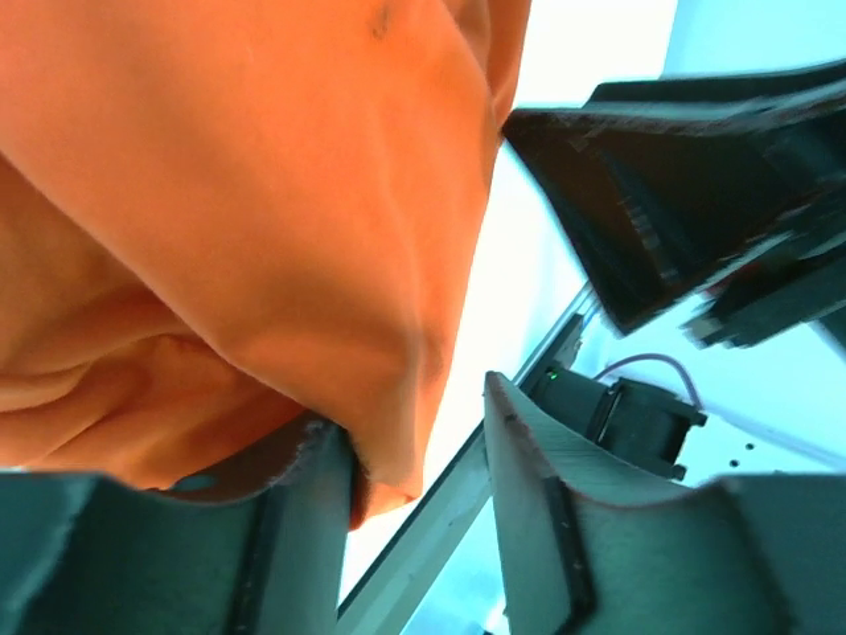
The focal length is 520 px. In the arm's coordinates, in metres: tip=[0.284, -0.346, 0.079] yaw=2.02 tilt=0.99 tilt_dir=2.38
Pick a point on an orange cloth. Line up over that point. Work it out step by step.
Orange cloth: at (245, 185)
Going straight down, the gripper lands at: (418, 382)
Gap right in the image ≈ -0.036 m
Gap up in the image ≈ 0.066 m
Image right, in the arm's axes = (cos(yaw), sin(yaw)) = (cos(2.02), sin(2.02)) = (-0.434, 0.901)
Image up, in the arm's axes = (-sin(yaw), cos(yaw)) = (-0.901, -0.434)
Move = gap right × image right + gap up × image up = -0.036 × (-0.434, 0.901) + 0.066 × (-0.901, -0.434) = (-0.044, -0.061) m
New position = tip + move = (0.284, -0.346) + (-0.044, -0.061) = (0.240, -0.407) m
Distance to move = √((-0.044)² + (-0.061)²) = 0.075 m
Lined up before the move (within 0.02 m)? 0.075 ≥ 0.02, so no
